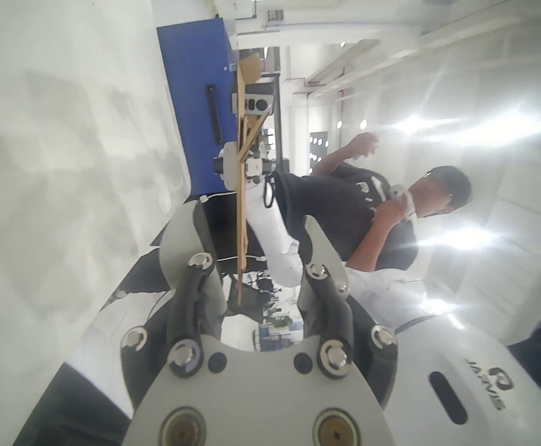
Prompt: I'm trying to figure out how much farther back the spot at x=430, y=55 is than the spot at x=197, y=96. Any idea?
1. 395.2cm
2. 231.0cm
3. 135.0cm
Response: 1.

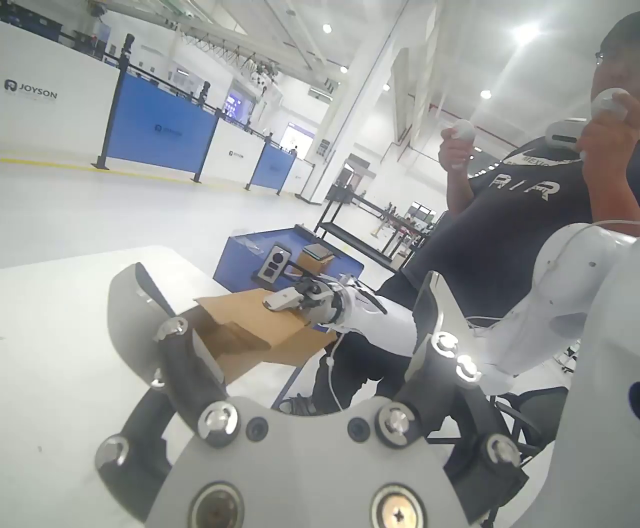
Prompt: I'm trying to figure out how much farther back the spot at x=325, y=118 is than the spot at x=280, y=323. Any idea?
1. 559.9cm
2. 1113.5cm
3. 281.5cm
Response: 1.

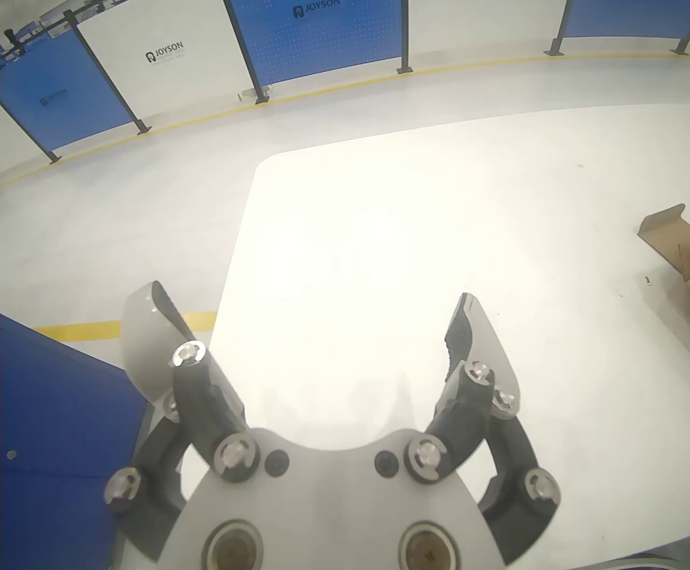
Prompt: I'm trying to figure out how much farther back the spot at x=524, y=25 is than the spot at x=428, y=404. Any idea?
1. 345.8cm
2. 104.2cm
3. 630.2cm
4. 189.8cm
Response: 4.

